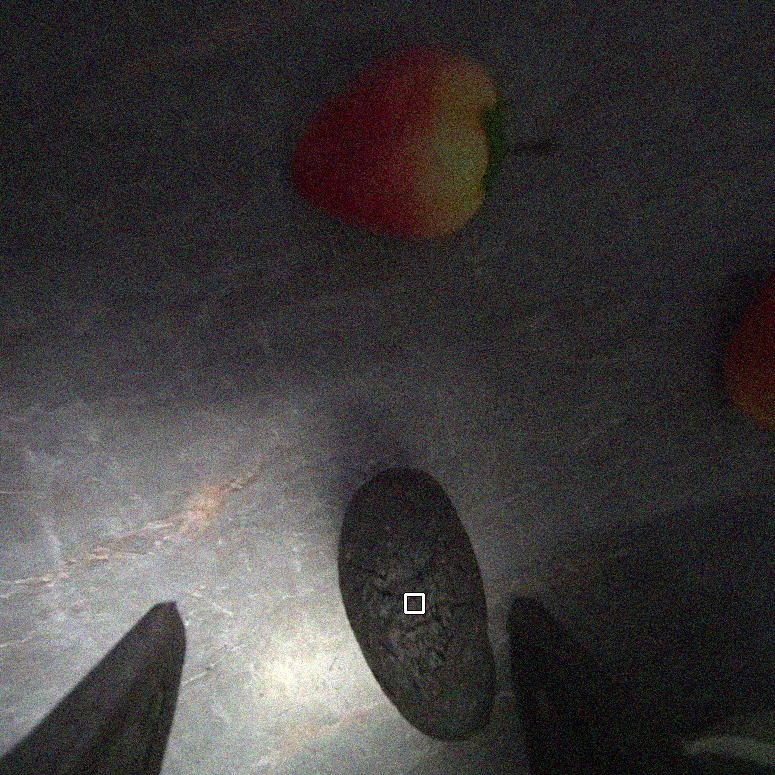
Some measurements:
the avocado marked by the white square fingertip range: 5.2 centimeters
